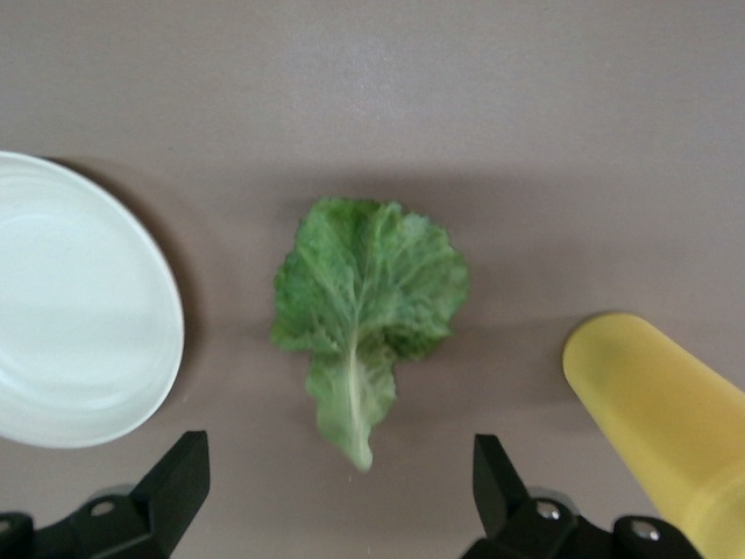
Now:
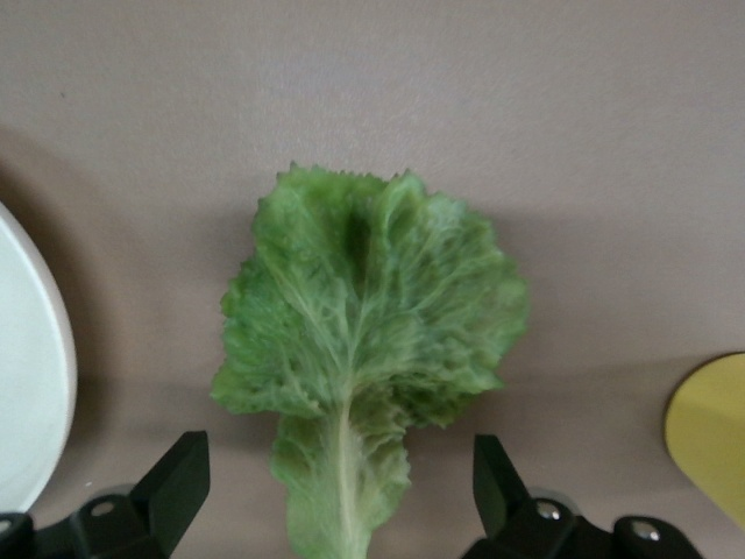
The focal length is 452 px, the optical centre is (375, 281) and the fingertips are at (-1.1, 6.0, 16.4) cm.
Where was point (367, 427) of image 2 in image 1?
[367, 360]
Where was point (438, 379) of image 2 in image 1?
[412, 329]
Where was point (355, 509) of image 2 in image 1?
[360, 412]
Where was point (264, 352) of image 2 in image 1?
[301, 312]
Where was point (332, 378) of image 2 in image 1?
[345, 329]
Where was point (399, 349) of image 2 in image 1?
[387, 311]
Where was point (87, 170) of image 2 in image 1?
[185, 193]
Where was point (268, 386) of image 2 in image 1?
[304, 333]
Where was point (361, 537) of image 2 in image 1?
[364, 429]
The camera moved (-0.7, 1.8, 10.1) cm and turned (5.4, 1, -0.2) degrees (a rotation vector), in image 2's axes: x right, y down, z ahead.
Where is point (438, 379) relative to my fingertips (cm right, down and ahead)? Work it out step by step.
Match in image 1: (412, 329)
Lens distortion: small
With the camera's turn undone = (412, 329) rotated by (-5.4, -1, 0.2) degrees = (404, 373)
Disparity in x = 404 − 438 = -34 px
Pixels from centre = 404 − 375 = 29 px
Depth = (focal length × move right − pixels from centre × move ahead) / disparity = (452 × (-0.7) − 29 × 10.1) / (-34) = (-316.4 − 292.9) / (-34) = -609.3 / (-34) = 17.9 cm
Right of the camera = (x − centre x) × depth / focal length = (438 − 375) × 17.9 / 452 = 2.5 cm
Down from the camera = (y − centre y) × depth / focal length = (379 − 281) × 17.9 / 452 = 3.9 cm
From the fingertips = (right, down, depth) − fingertips = (2.5, 3.9, 17.9) − (-1.1, 6.0, 16.4) = (3.6, -2.1, 1.5) cm
Between the fingers? no
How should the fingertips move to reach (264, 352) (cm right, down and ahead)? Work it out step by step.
Match in image 1: (301, 312)
Lens distortion: small
With the camera's turn undone = (301, 312) rotated by (-5.4, -1, 0.2) degrees = (292, 355)
Disparity in x = 292 − 264 = 28 px
Pixels from centre = 292 − 375 = -83 px
Depth = (focal length × move right − pixels from centre × move ahead) / disparity = (452 × (-0.7) − (-83) × 10.1) / 28 = (-316.4 − (-838.3)) / 28 = 521.9 / 28 = 18.6 cm
Right of the camera = (x − centre x) × depth / focal length = (264 − 375) × 18.6 / 452 = -4.6 cm
Down from the camera = (y − centre y) × depth / focal length = (352 − 281) × 18.6 / 452 = 2.9 cm
From the fingertips = (right, down, depth) − fingertips = (-4.6, 2.9, 18.6) − (-1.1, 6.0, 16.4) = (-3.5, -3.1, 2.2) cm
Between the fingers? no
